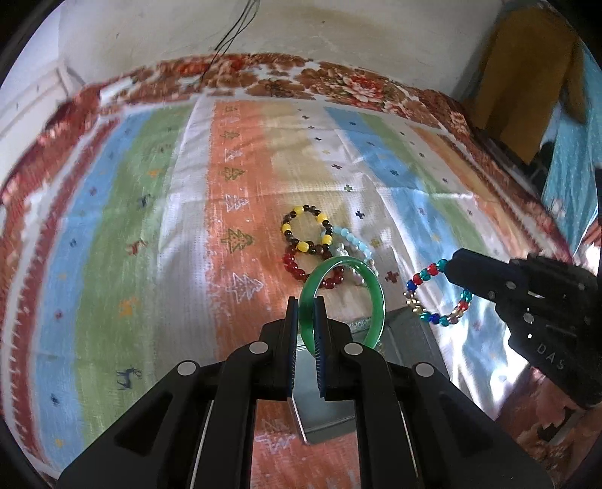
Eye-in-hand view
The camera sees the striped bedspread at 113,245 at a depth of 234 mm.
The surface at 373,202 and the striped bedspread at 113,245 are 410 mm apart.
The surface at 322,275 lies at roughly 135 mm from the camera.
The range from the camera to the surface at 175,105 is 481 mm.
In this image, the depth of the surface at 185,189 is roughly 318 mm.
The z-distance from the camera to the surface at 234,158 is 383 mm.
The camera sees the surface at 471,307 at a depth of 296 mm.
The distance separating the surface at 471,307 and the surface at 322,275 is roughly 316 mm.
